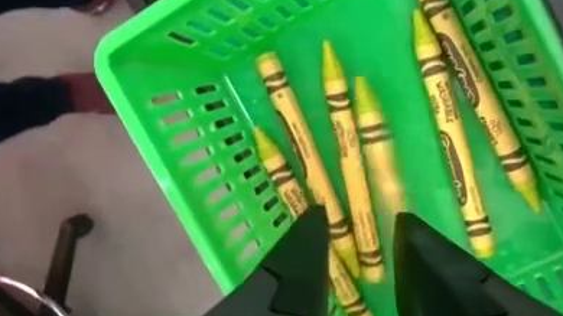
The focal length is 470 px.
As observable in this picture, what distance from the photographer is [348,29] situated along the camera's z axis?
0.171 metres

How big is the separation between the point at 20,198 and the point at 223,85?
1.161 meters

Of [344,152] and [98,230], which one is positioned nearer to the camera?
[344,152]

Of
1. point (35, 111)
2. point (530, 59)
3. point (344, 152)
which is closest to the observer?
point (530, 59)

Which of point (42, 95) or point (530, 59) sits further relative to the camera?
point (42, 95)

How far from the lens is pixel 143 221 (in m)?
1.087

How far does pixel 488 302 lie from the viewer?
62mm

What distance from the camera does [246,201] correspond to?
16.4cm

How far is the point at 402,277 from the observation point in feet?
0.306

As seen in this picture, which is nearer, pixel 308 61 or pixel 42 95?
pixel 308 61

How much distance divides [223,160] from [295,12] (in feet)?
0.189

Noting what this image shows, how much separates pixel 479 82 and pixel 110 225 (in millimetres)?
1076

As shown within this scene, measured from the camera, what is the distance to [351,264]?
17.7cm

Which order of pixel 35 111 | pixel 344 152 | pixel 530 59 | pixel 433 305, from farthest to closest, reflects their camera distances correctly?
pixel 35 111
pixel 344 152
pixel 530 59
pixel 433 305

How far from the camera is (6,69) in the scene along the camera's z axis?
110.6 centimetres

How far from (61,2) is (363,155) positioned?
921mm

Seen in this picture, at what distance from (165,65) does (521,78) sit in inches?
4.34

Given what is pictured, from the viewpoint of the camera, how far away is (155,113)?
0.470 feet

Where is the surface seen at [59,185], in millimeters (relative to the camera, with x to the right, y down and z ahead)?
(-513, 64, 1129)

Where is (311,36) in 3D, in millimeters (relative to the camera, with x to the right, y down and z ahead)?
(11, -46, 175)

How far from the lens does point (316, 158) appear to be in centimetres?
17.6

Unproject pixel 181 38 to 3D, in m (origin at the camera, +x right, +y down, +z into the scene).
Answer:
(-0.030, -0.036, 0.143)

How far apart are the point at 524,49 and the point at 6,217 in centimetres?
130.7
